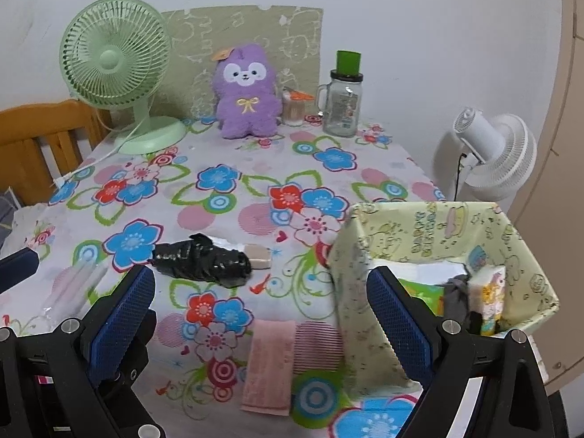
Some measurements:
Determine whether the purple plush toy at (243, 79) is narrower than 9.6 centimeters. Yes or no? no
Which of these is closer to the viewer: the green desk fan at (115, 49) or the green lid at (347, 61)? the green desk fan
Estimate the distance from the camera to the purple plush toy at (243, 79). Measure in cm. 54.4 centimeters
